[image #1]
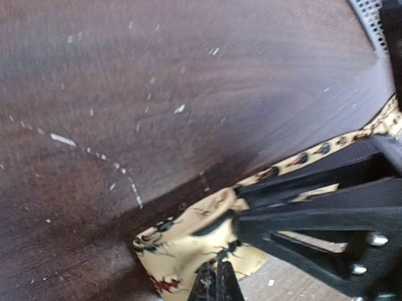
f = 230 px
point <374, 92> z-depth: 29 centimetres
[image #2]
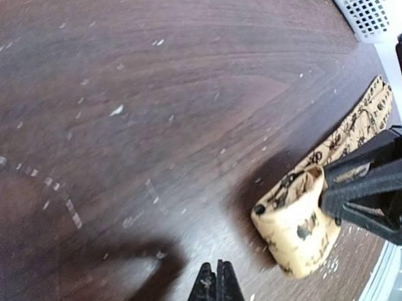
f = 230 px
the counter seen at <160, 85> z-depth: 11 centimetres
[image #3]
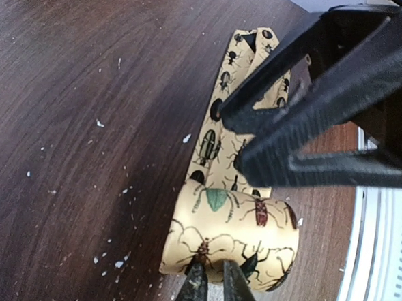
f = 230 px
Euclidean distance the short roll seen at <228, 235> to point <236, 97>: 6 centimetres
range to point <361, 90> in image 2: 27 centimetres
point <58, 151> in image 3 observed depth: 15 centimetres
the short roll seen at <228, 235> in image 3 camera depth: 9 centimetres
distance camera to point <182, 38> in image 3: 22 centimetres
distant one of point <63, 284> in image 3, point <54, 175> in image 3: point <54, 175> in image 3
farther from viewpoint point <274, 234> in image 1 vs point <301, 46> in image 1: point <301, 46> in image 1
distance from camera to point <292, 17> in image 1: 19 centimetres
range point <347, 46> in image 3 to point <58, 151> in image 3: 19 centimetres
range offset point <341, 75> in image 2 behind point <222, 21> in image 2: 9 centimetres
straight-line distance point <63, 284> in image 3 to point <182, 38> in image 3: 24 centimetres
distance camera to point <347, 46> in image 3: 9 centimetres
